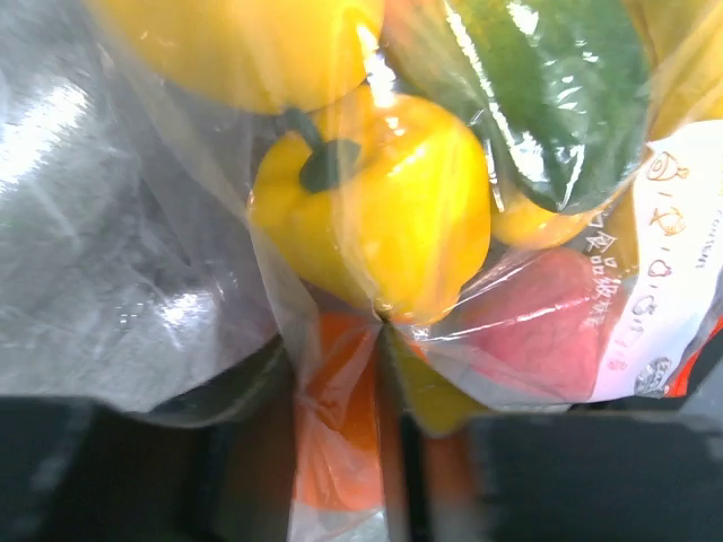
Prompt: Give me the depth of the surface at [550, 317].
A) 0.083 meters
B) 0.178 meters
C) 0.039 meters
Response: B) 0.178 meters

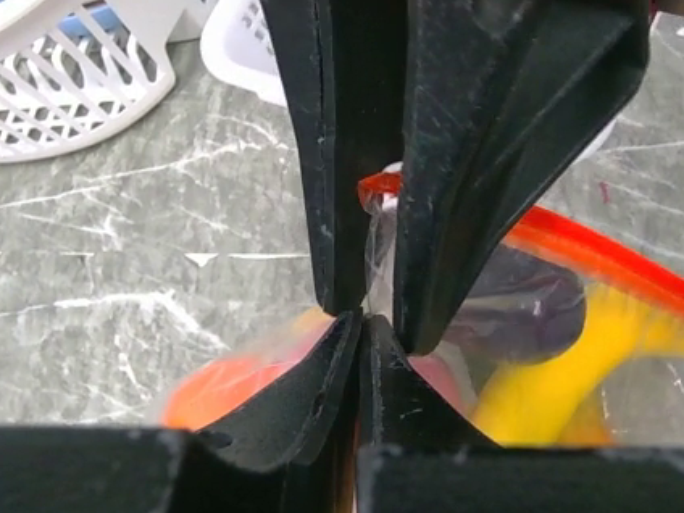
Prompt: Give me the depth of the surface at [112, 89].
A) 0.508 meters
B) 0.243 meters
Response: A) 0.508 meters

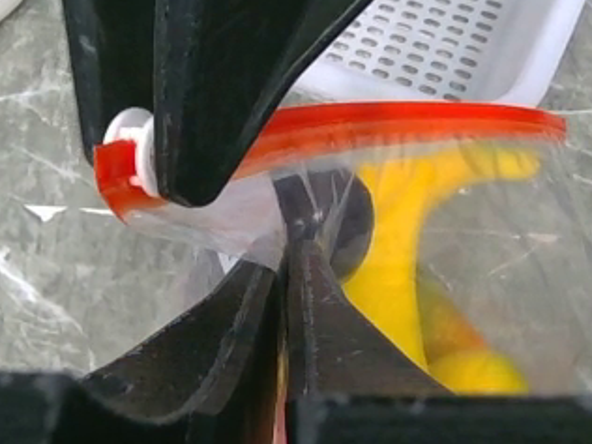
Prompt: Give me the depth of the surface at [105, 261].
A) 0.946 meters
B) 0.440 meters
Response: B) 0.440 meters

